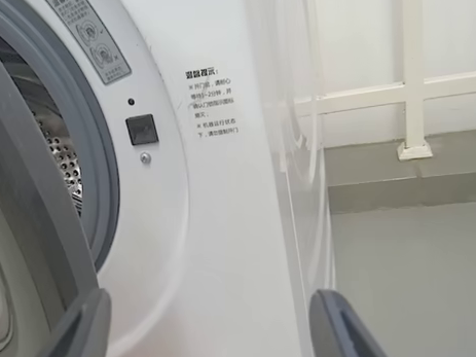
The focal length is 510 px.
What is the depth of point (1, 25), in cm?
34.4
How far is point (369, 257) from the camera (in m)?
0.877
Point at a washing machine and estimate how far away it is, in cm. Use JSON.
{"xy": [27, 159], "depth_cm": 21.8}
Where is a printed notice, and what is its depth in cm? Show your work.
Location: (215, 113)
Edges: (207, 67), (217, 137)
Span in pixels = √((217 - 207)² + (137 - 67)²) = 71 px
Actual span ≈ 4.5 cm
Distance = focal length · actual span / span in pixels = 510 · 4.5 / 71 = 32.3 cm
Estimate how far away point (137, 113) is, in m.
0.363
